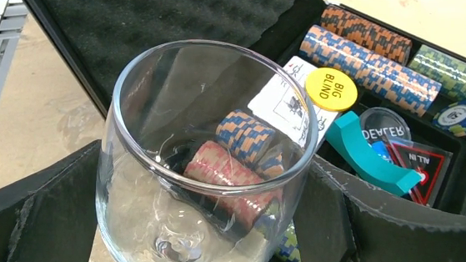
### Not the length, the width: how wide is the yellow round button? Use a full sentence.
The breadth of the yellow round button is about 0.049m.

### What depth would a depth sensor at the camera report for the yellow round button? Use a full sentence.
Looking through the camera, the yellow round button is about 0.312m away.

